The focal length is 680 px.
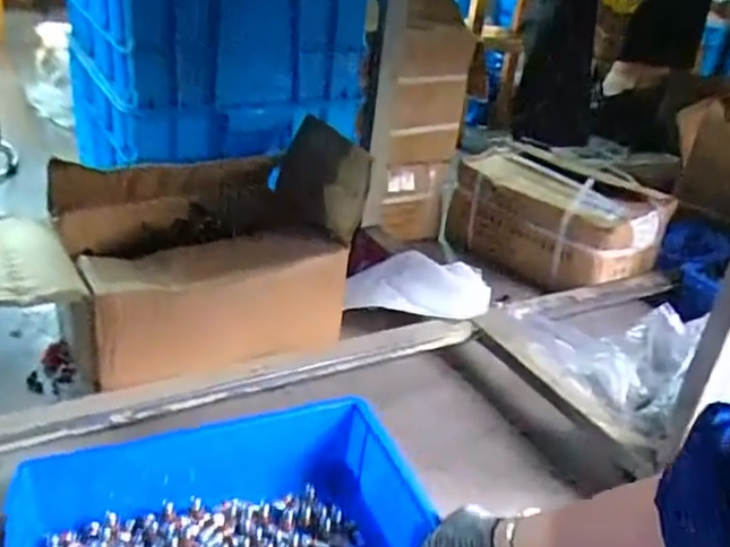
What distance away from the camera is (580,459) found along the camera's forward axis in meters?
0.817

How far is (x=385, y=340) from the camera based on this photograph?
924 millimetres

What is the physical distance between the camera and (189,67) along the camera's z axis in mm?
895

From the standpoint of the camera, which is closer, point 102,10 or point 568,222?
point 102,10

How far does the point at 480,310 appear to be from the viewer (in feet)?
3.222

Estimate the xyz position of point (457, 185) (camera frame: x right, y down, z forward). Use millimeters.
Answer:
(177, -168, 1303)

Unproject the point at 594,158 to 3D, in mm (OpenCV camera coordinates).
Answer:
(523, -262, 1555)

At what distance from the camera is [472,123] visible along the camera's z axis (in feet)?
6.509

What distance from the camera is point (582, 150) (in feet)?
5.051

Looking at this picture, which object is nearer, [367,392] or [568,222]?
[367,392]

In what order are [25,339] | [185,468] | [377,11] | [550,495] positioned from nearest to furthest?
[185,468], [550,495], [25,339], [377,11]

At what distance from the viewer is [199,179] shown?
90.2 centimetres

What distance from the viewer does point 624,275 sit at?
1134mm

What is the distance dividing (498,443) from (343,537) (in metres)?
0.252

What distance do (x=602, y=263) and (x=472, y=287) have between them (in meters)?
0.222

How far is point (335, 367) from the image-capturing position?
0.871m

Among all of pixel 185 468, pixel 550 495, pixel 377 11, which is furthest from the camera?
pixel 377 11

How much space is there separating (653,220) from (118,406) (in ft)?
2.951

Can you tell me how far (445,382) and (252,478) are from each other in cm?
31.8

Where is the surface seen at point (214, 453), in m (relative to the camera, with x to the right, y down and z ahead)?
(-0.156, 0.187, 0.708)

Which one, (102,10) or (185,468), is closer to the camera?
(185,468)

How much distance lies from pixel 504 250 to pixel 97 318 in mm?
757

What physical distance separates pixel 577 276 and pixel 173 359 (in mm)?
693
